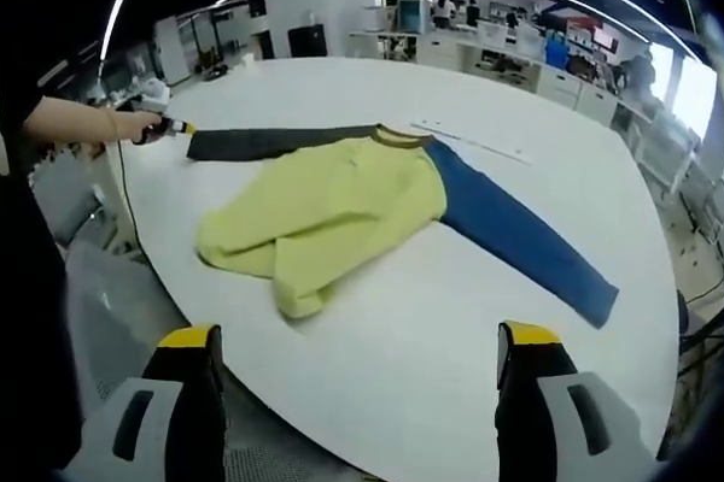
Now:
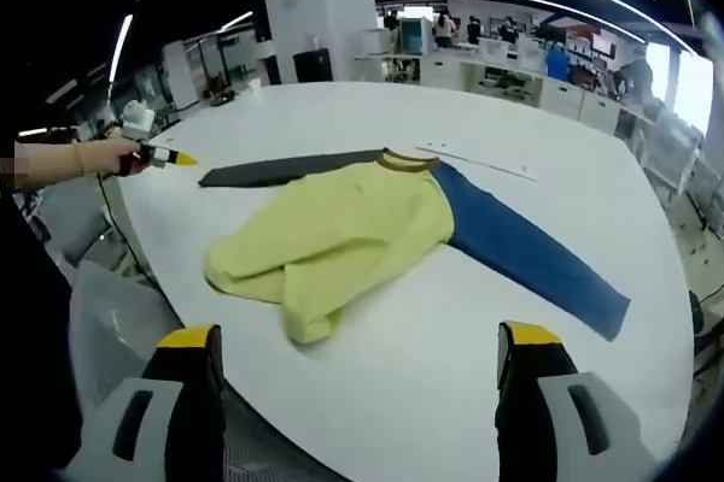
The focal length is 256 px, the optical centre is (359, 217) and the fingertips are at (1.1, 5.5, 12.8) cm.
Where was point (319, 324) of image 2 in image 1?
[310, 299]
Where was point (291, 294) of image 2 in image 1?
[282, 268]
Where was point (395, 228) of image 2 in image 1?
[387, 204]
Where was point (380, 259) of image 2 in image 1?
[372, 234]
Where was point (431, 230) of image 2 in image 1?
[423, 207]
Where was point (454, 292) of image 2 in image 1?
[445, 270]
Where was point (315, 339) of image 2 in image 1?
[306, 313]
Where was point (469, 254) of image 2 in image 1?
[461, 233]
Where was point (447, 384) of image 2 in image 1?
[438, 365]
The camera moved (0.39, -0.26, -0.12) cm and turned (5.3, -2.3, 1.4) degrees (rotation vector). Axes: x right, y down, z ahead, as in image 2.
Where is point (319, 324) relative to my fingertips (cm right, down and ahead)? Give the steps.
Match in image 1: (310, 299)
Lens distortion: small
Corrected for the turn = (310, 299) rotated by (-5.3, 2.3, -1.4) degrees = (321, 326)
Disparity in x = 321 - 319 = 2 px, too small to triangulate
Estimated depth ≈ 25.6 cm
Right of the camera ≈ -4.2 cm
Down from the camera ≈ 11.6 cm
From the fingertips = (right, down, depth) - fingertips = (-4.2, 11.6, 25.6) - (1.1, 5.5, 12.8) = (-5.3, 6.1, 12.8) cm
Would the fingertips close on that exact spot? no
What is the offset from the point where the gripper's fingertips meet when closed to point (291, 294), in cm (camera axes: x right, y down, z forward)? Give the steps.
Match in image 1: (282, 268)
Lens distortion: small
Corrected for the turn = (282, 268) rotated by (-5.3, 2.3, -1.4) degrees = (293, 294)
Disparity in x = 293 - 291 = 2 px, too small to triangulate
Estimated depth ≈ 30.2 cm
Right of the camera ≈ -8.5 cm
Down from the camera ≈ 9.7 cm
From the fingertips = (right, down, depth) - fingertips = (-8.5, 9.7, 30.2) - (1.1, 5.5, 12.8) = (-9.6, 4.2, 17.4) cm
Would the fingertips close on that exact spot? no
